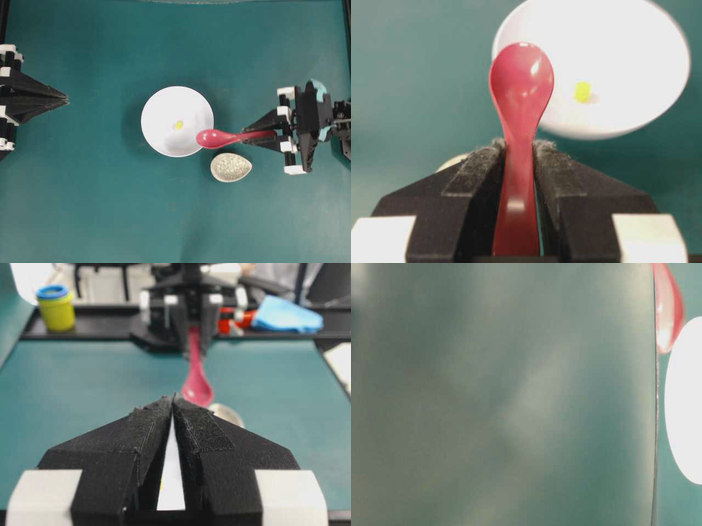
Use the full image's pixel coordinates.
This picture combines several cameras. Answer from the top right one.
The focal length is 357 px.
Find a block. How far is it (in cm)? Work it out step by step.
Pixel: (583, 91)
Edge pixels: (582, 81), (582, 102)
Apparent span = 102 - 81 = 21 px
Physical span ≈ 1.9 cm
Distance = focal length × physical span / apparent span = 357 × 1.9 / 21 = 32.3 cm
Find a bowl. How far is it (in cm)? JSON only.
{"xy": [625, 55], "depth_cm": 33.3}
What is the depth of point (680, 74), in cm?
27.2
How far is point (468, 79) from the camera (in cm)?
35.8
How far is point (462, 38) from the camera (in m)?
0.387
